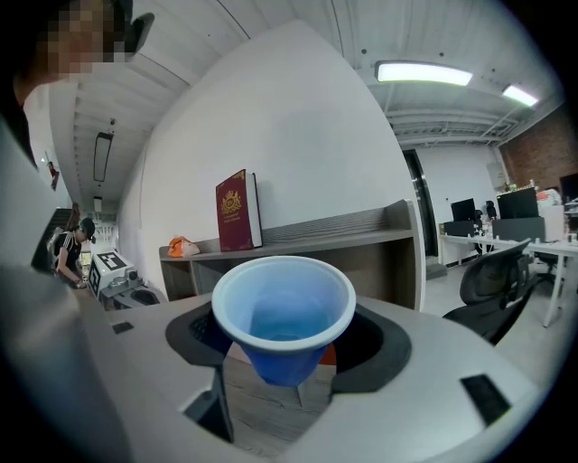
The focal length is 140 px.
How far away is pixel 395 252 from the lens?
268mm

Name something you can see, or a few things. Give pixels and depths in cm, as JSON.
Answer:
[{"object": "blue cup", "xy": [282, 316], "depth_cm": 11.3}]

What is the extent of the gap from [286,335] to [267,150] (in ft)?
1.62

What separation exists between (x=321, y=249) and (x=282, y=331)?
0.15 m

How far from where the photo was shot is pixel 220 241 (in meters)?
0.41

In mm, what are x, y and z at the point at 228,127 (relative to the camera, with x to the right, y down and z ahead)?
(-276, -467, 511)

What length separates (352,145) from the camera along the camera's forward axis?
0.33 meters

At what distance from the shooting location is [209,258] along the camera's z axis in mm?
342

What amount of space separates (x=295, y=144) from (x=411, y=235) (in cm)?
39.5

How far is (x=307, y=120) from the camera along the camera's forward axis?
378 mm

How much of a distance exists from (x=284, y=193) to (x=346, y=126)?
11.09 inches

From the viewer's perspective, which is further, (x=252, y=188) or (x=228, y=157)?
(x=228, y=157)

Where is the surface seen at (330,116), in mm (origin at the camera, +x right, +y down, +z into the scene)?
(136, -358, 350)

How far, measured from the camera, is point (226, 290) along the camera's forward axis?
0.09 metres

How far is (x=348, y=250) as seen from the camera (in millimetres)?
337

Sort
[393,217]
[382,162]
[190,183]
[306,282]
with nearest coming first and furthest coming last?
[306,282], [393,217], [382,162], [190,183]

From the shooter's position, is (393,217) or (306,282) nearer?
(306,282)

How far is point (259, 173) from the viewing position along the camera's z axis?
439 mm
